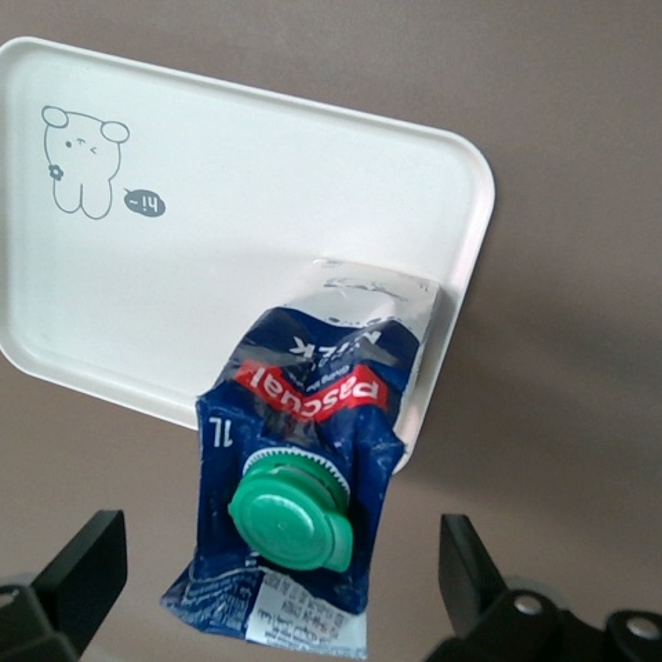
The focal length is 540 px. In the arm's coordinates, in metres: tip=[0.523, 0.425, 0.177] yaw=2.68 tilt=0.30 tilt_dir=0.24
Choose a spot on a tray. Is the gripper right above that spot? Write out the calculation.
Tray: pixel (164, 200)
Going straight down, the gripper lands at: (288, 527)
Error right in the picture ~ -0.128 m
Error up in the picture ~ 0.087 m
Picture right, in the arm's axes = (cos(yaw), sin(yaw)) = (cos(2.68), sin(2.68)) = (-0.895, 0.445)
Picture up, in the arm's axes = (-sin(yaw), cos(yaw)) = (-0.445, -0.895)
Move = error right * picture right + error up * picture up = -0.128 * (-0.895, 0.445) + 0.087 * (-0.445, -0.895) = (0.076, -0.135) m
Goal = tip + move = (0.523, 0.425) + (0.076, -0.135) = (0.599, 0.290) m
Length of the move = sqrt(0.076**2 + (-0.135)**2) = 0.155 m
Lined up (within 0.02 m)? 0.155 >= 0.02, so no
